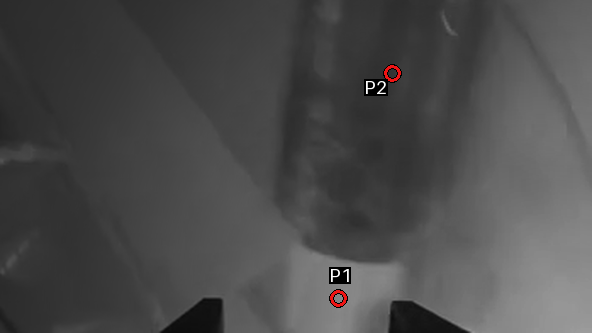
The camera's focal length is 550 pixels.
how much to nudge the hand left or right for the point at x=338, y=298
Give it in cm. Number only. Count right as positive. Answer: +0.6
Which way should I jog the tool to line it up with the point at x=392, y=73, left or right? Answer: right
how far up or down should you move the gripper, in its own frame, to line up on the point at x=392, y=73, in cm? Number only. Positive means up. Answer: +4.7
